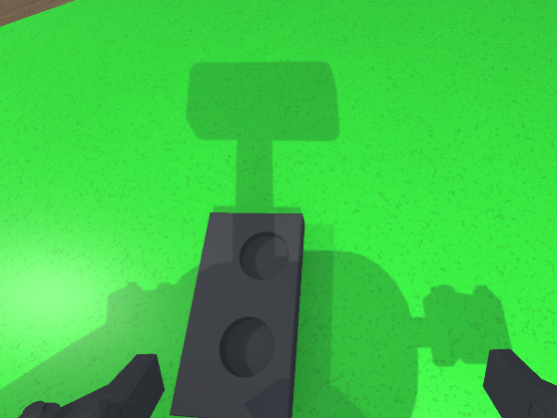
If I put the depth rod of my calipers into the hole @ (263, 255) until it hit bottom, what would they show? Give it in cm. 0.6 centimetres
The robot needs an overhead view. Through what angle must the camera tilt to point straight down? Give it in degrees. 28°
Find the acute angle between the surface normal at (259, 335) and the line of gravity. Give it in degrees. 0°
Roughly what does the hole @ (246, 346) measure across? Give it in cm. 2.4 centimetres
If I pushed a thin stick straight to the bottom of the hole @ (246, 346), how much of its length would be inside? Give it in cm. 0.8 centimetres
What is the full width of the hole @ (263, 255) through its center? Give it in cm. 2.4 centimetres
